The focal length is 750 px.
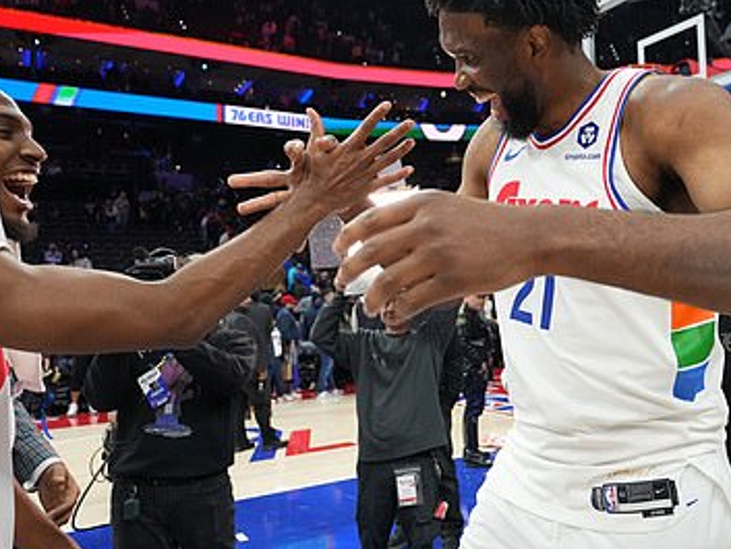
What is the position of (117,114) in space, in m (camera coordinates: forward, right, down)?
(22.76, -7.45, -4.77)

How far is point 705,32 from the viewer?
5990 millimetres

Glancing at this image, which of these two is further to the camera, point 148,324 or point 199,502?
point 199,502

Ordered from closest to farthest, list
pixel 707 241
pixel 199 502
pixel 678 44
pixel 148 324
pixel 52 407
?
pixel 707 241 < pixel 148 324 < pixel 199 502 < pixel 678 44 < pixel 52 407

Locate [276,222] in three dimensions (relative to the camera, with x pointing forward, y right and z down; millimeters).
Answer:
(1446, -171, -99)

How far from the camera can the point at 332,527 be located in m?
5.60

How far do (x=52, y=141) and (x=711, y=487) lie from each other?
76.2 ft

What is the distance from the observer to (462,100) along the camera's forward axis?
2763cm

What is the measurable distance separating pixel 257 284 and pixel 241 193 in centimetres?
2196

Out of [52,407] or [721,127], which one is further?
[52,407]

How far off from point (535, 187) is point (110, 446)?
2494 mm

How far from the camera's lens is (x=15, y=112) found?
1788mm

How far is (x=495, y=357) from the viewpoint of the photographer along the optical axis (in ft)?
45.0

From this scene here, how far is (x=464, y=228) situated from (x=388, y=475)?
3308 mm

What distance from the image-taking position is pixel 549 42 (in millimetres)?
1727

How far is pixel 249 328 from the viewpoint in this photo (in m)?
4.27

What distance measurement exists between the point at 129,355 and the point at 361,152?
1980 millimetres

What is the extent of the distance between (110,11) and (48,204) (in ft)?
19.4

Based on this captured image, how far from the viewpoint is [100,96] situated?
19.8 metres

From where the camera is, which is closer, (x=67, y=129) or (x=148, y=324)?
(x=148, y=324)

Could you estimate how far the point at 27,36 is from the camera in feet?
65.4

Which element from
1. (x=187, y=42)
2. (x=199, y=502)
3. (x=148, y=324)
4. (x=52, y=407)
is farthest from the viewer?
(x=187, y=42)

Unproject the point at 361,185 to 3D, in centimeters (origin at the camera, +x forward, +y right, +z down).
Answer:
(158, -1, -19)
